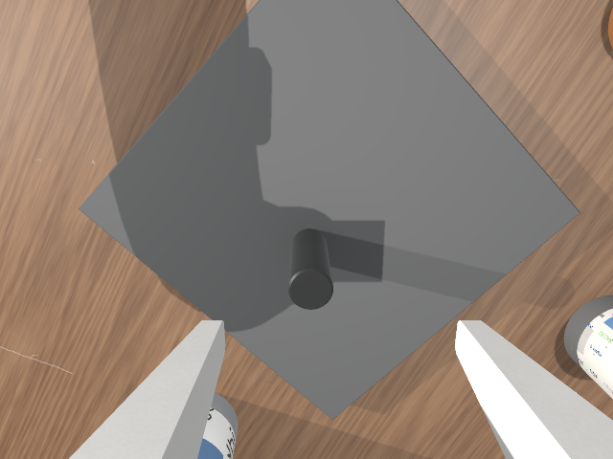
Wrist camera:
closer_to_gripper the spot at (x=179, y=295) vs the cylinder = cylinder
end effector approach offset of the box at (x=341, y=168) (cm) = 12
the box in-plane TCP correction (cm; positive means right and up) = 1, 3
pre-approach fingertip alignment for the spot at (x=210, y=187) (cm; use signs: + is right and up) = -6, 2
